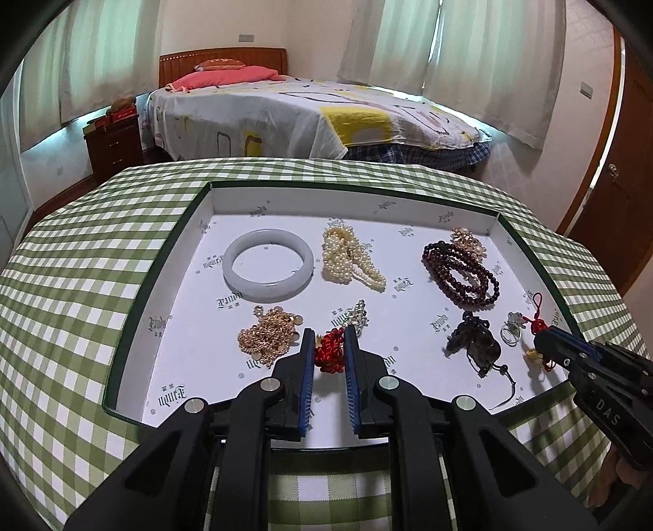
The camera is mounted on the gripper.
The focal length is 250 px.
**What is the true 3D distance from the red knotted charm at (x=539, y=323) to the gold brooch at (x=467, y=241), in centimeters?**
11.6

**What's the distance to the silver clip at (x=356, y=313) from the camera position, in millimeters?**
168

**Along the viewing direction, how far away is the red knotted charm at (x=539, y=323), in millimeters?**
148

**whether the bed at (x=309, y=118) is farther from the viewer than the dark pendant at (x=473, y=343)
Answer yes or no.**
Yes

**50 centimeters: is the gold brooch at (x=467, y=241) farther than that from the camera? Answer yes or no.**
No

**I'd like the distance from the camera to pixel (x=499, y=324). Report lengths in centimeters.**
17.5

